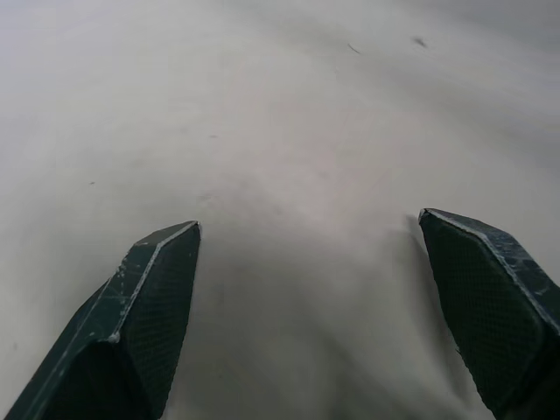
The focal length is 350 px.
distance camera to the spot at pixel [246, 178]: 12.0 cm
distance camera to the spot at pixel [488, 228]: 7.5 cm
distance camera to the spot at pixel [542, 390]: 6.0 cm
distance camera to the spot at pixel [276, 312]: 9.5 cm
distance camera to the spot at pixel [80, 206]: 11.7 cm
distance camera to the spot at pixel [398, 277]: 9.8 cm
